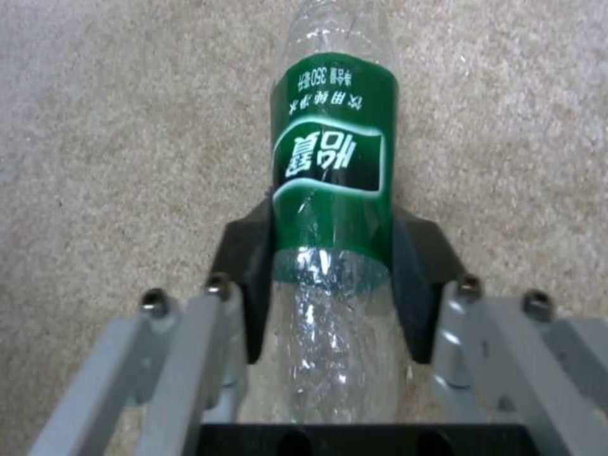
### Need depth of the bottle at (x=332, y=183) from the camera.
Its depth is about 0.102 meters.

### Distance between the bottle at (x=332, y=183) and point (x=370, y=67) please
approx 0.037 meters

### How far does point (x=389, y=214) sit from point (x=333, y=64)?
It comes to 0.044 meters.

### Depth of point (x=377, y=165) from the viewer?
I'd estimate 0.106 meters.

